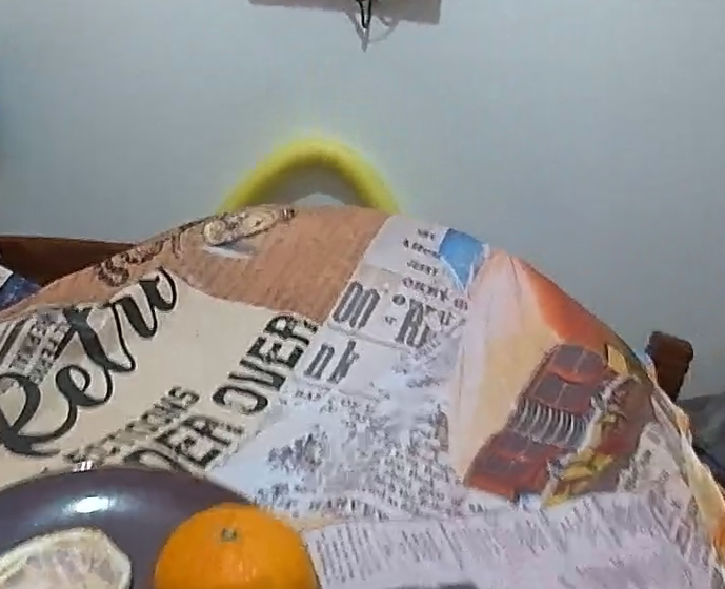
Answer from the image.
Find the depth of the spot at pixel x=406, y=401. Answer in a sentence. From where the picture was taken, the spot at pixel x=406, y=401 is about 47.8 centimeters away.
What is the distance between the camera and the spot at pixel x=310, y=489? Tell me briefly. The spot at pixel x=310, y=489 sits 37.1 centimeters from the camera.
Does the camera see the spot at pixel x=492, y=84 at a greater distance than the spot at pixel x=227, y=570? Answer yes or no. Yes.
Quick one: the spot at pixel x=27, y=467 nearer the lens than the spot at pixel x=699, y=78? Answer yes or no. Yes.
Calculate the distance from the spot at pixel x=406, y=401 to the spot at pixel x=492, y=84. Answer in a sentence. As the crow flies, the spot at pixel x=406, y=401 to the spot at pixel x=492, y=84 is 109.3 centimeters.
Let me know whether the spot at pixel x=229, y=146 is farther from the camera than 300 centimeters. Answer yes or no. No.
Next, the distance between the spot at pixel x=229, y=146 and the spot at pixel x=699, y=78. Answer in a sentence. The vector from the spot at pixel x=229, y=146 to the spot at pixel x=699, y=78 has a length of 111.4 centimeters.
